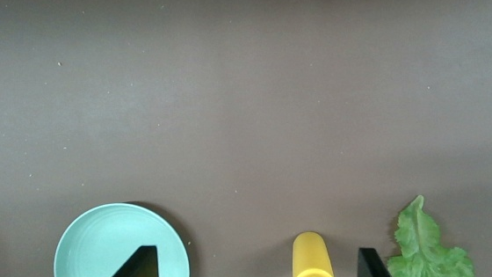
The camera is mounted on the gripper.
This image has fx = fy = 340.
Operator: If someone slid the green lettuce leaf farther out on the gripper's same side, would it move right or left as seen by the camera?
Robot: right
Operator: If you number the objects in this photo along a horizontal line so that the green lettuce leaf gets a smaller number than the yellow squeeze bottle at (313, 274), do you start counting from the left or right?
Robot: right
